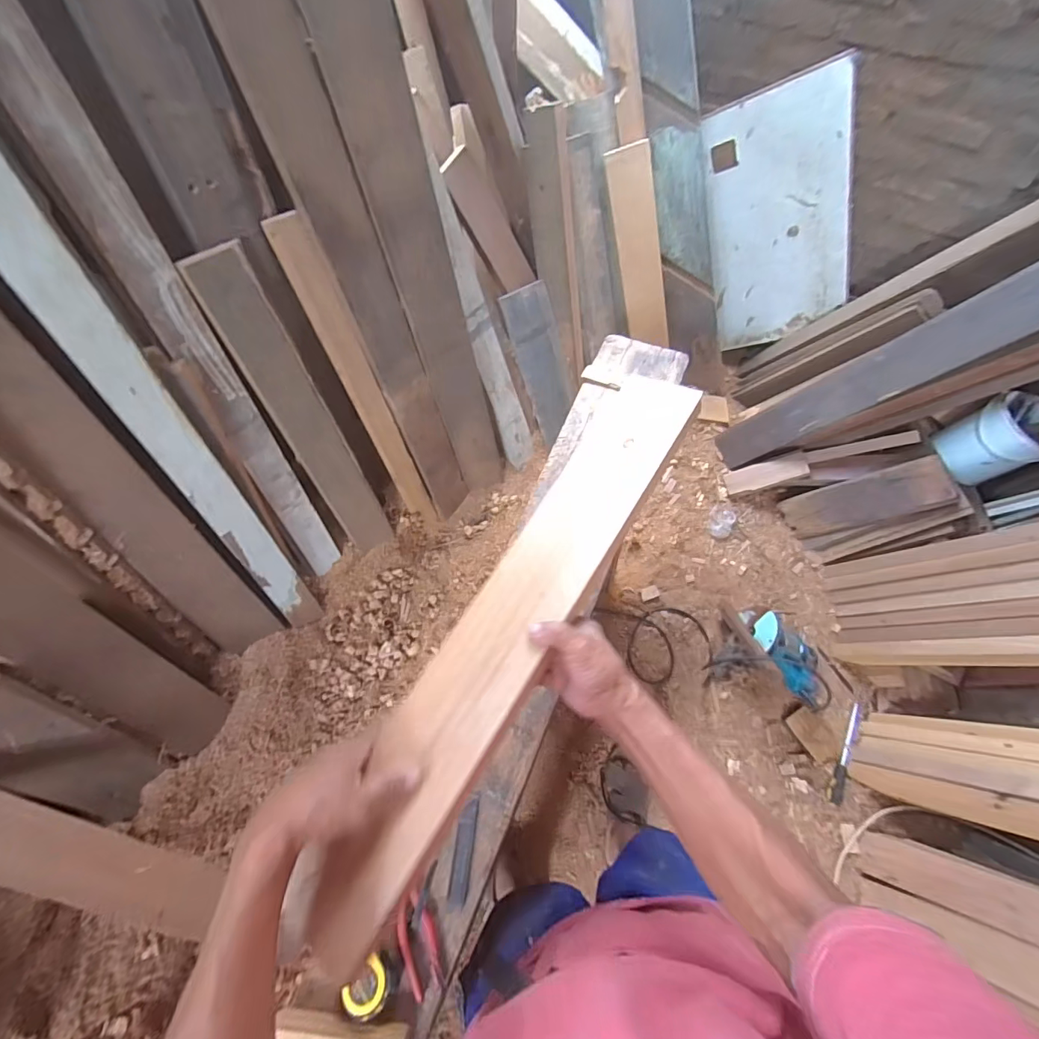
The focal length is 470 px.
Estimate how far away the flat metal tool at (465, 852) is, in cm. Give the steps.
Edge pixels: (471, 799), (456, 907)
Physical size across the view ≈ 15.3 cm
Size in pixels = √((471 - 456)² + (907 - 799)²) = 109 px
Depth = focal length · physical size / size in pixels = 470 · 15.3 / 109 = 66.0 cm
